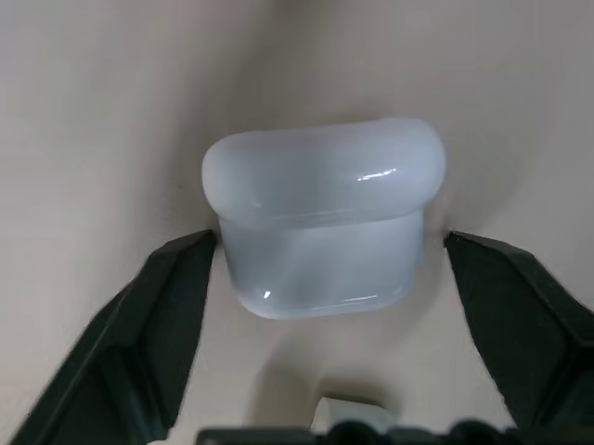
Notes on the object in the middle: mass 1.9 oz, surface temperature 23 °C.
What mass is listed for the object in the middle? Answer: Its listed mass is 1.9 oz.
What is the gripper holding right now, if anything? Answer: Nothing, it's open
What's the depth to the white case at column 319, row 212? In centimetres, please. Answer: 7.5 cm
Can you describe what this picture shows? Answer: A shiny white object with a rounded top sits on a pale surface between two dark gripper fingers, with part of a smaller white piece visible at the bottom edge.
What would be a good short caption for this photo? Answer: Glossy white case between gripper fingers
